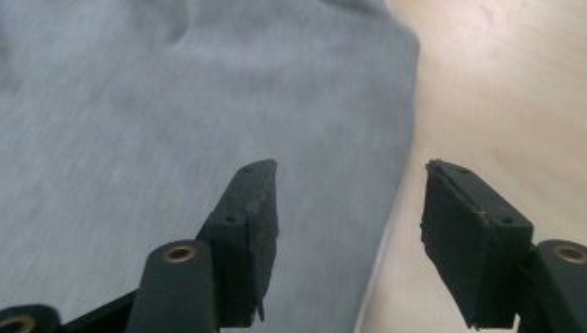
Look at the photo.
pixel (435,315) / pixel (321,246) distance (millimeters) = 55
larger camera distance pixel (376,105) or pixel (389,313) = pixel (376,105)
camera-to-pixel (309,86) distance (millimeters) = 207
sensor-to-pixel (321,246) distance (millimeters) = 166
foreground pick, pixel (16,245) vs pixel (374,29) = pixel (16,245)
